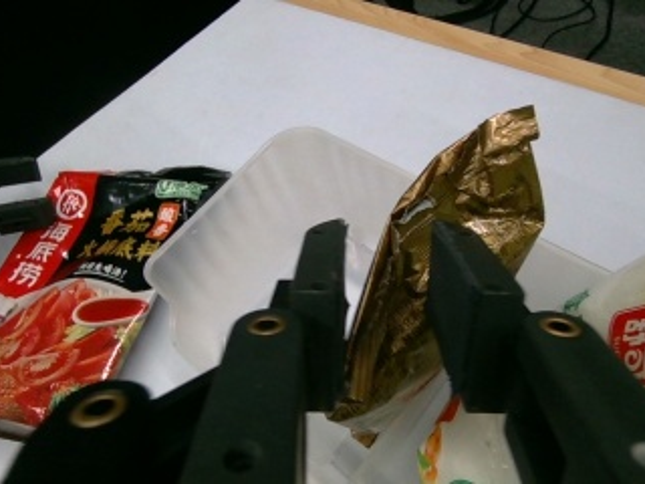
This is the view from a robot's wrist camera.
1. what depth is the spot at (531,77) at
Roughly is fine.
357 mm.
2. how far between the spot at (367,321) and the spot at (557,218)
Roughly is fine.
228 mm.
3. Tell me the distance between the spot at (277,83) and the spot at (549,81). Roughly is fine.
248 mm.
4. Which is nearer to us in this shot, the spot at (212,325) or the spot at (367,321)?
The spot at (367,321).
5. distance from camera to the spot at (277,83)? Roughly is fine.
436 mm.
